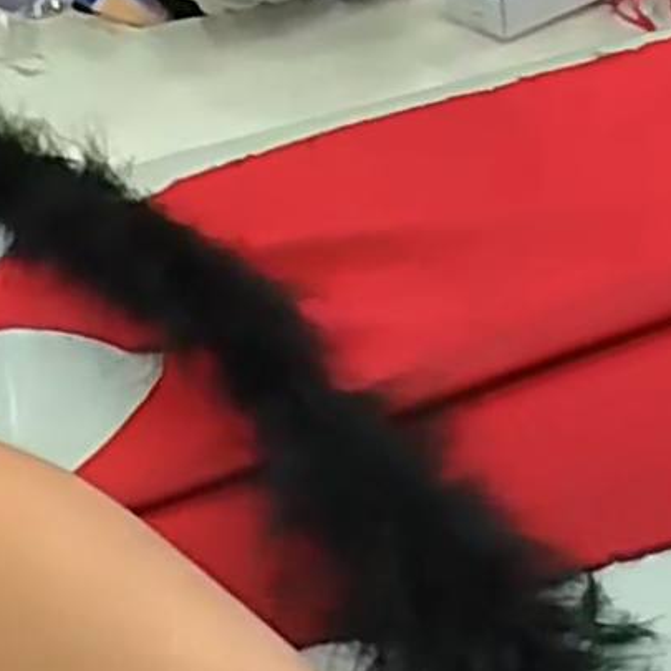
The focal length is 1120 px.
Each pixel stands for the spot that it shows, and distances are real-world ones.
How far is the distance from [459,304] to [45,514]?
0.649ft

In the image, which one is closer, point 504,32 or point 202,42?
point 504,32

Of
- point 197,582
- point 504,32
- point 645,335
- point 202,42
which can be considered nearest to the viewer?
point 197,582

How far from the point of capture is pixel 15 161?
1.820 feet

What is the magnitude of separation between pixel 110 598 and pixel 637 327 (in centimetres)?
22.6

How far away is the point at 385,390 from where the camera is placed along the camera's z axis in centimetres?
39.8

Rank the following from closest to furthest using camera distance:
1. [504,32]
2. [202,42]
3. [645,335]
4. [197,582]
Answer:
[197,582], [645,335], [504,32], [202,42]

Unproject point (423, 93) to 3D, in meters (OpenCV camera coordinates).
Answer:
(0.049, -0.135, 0.617)

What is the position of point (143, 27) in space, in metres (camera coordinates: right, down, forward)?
(-0.133, -0.215, 0.789)

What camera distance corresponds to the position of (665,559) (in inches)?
13.58

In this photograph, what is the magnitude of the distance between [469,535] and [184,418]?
13.2 cm

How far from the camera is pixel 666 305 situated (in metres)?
0.42

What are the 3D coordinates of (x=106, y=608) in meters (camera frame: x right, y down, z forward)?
(-0.055, 0.066, 0.284)

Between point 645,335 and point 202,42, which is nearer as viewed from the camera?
point 645,335

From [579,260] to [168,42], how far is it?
41.2 cm

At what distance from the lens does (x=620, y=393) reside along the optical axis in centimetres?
40.8

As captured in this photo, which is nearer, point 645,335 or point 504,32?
point 645,335

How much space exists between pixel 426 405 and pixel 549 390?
4.6 centimetres

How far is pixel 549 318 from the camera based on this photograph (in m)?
0.42

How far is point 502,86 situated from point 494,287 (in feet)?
0.67

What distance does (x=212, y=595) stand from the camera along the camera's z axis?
29.8 centimetres

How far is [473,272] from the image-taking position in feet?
1.52

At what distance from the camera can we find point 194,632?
0.28 m
